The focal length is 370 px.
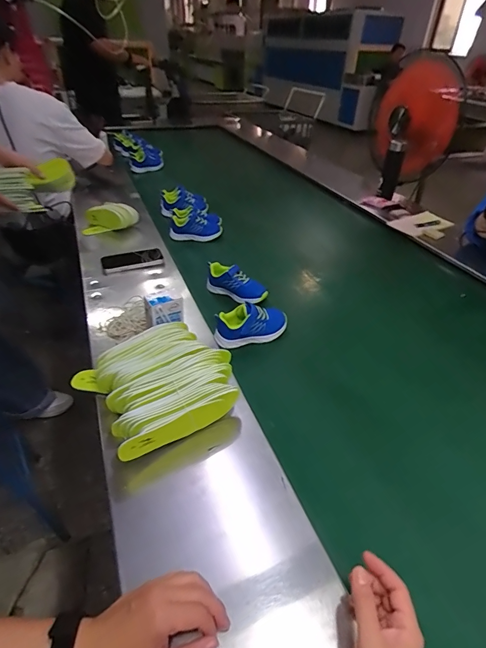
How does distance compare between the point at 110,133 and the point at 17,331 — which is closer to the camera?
the point at 17,331

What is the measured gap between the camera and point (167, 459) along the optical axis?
578 millimetres

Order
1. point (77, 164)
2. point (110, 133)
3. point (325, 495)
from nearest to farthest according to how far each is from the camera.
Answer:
point (325, 495) → point (77, 164) → point (110, 133)

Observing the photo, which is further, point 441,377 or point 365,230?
point 365,230

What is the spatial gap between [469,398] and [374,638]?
57.3cm

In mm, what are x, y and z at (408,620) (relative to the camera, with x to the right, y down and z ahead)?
(161, 288, 355)

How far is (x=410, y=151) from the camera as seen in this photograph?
68.62 inches

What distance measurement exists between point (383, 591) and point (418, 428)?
17.04 inches

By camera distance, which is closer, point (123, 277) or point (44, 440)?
point (123, 277)

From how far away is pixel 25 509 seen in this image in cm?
116.6

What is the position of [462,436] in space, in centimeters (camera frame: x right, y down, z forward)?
(43.9, 22.6, 73.0)

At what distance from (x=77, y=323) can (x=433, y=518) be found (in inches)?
70.15

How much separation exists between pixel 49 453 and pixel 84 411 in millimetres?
204

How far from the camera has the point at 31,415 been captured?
1385 millimetres

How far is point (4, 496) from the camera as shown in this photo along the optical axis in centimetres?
124.2

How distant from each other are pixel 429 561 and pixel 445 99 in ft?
5.72

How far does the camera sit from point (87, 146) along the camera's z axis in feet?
4.62

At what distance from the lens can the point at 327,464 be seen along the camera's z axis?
79.6 cm

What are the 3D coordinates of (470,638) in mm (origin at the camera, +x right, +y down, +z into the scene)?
(366, 507, 586)

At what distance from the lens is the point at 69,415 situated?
1468mm

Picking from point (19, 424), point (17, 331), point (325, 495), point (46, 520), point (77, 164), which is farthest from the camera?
point (17, 331)

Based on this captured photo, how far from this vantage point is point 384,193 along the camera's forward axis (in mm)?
1491

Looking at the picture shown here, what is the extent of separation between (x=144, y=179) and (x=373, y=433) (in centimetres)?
158.0
